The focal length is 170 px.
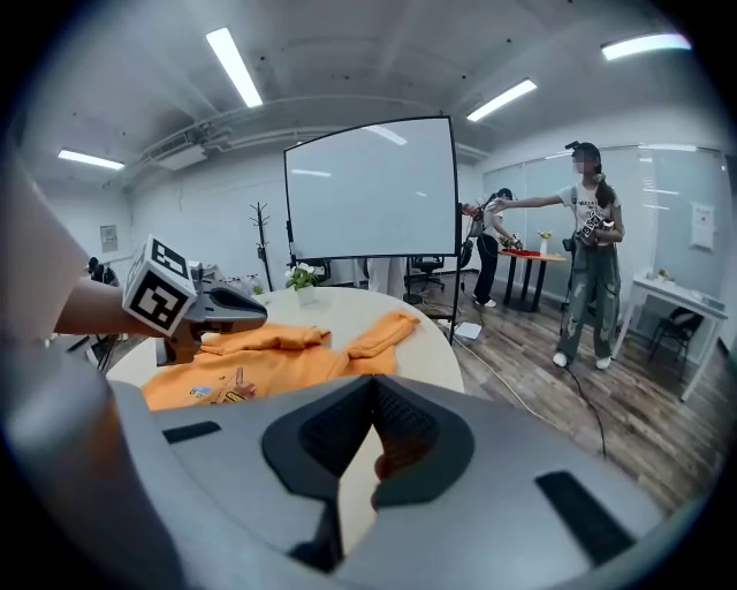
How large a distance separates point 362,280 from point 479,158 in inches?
151.85

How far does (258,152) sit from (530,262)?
15.900 ft

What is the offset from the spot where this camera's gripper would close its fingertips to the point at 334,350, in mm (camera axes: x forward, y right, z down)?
(230, -76, 67)

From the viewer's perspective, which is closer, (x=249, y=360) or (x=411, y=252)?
(x=249, y=360)

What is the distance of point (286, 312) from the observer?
21.75 inches

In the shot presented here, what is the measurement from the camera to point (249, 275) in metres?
2.766

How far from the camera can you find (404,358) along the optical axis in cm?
31.2

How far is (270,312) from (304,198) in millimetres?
953

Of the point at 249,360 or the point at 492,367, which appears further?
the point at 492,367

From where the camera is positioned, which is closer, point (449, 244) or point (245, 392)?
point (245, 392)

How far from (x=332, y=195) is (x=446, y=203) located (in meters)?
0.745

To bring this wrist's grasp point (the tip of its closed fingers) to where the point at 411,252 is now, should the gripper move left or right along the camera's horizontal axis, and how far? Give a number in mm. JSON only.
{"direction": "right", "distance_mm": 241}

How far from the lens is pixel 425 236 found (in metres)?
1.035

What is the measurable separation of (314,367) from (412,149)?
3.935 ft

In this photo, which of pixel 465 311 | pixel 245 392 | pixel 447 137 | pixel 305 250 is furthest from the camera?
pixel 465 311

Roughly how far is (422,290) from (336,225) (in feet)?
6.903

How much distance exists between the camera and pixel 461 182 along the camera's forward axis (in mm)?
3216

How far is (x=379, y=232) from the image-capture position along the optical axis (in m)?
1.094

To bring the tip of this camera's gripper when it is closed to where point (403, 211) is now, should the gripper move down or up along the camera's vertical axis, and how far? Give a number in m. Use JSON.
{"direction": "up", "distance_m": 0.551}

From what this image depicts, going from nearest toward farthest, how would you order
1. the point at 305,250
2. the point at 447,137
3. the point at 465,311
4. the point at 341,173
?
the point at 447,137 → the point at 341,173 → the point at 305,250 → the point at 465,311

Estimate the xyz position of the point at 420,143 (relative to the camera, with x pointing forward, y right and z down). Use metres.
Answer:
(0.841, 0.274, -0.894)

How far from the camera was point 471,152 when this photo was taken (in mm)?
2779

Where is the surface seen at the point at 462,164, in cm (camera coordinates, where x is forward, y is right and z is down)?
(311.2, 193.4, -283.7)

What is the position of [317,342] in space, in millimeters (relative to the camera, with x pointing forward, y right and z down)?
(340, -120, 106)

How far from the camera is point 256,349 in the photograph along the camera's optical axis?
1.050 ft

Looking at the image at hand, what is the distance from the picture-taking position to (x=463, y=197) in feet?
10.866

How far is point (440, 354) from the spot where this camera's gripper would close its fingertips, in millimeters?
254
